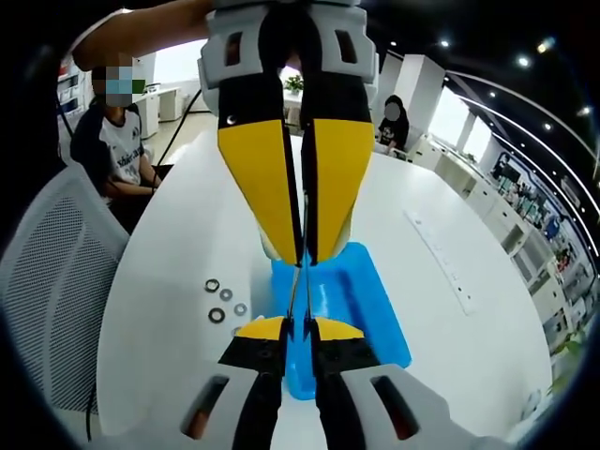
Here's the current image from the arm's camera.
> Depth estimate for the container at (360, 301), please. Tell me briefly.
It's 23.5 centimeters away.
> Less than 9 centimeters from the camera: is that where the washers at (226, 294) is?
Nope.
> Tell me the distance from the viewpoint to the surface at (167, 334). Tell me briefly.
15.6 centimeters or so.
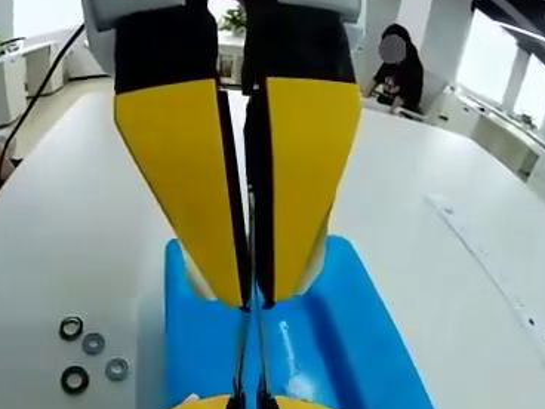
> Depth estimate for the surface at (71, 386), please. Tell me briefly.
It's 13.4 centimeters away.
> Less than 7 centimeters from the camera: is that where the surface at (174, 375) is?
Nope.
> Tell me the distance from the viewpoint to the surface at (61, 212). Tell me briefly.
26.1 centimeters or so.
